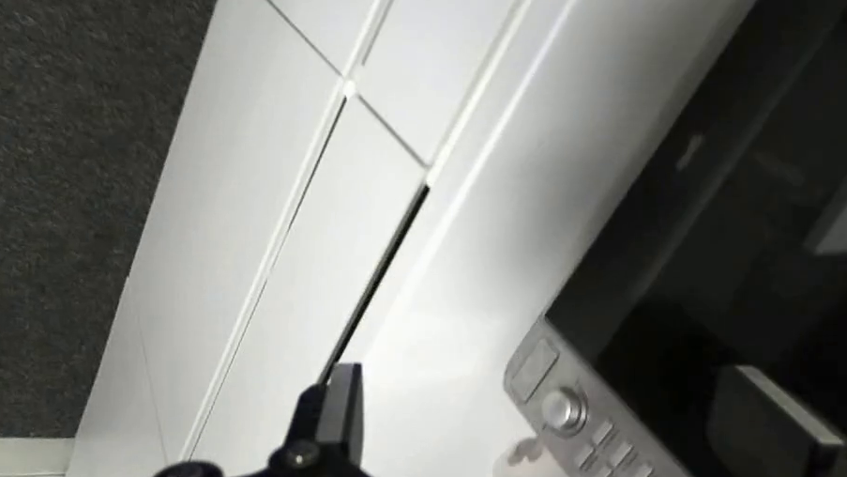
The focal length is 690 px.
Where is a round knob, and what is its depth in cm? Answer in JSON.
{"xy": [561, 403], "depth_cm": 54.2}
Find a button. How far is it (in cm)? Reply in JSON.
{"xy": [644, 469], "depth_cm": 48.3}
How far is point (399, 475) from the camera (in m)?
0.67
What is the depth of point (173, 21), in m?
1.24
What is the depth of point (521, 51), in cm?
45.5
